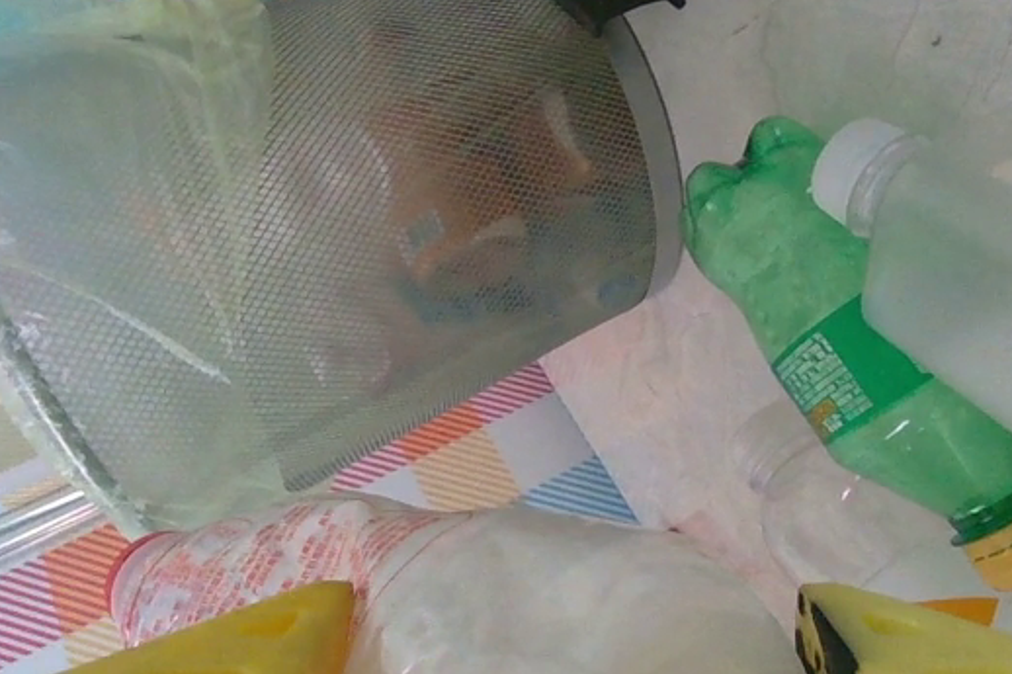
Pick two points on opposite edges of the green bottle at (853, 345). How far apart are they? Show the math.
True size ~ 15.2 cm
Edge pixels: (736, 166), (1011, 588)
Apparent size = sqrt((1011 - 736)**2 + (588 - 166)**2) = 504 px
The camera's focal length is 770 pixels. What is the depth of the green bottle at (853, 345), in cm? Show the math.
Depth = focal length * true size / apparent size = 770 * 15.2 / 504 = 23.2 cm
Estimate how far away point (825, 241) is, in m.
0.234
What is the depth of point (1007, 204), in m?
0.163
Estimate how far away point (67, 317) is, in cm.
26.4
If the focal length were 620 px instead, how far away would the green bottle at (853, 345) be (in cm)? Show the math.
Depth = focal length * true size / apparent size = 620 * 15.2 / 504 = 18.7 cm
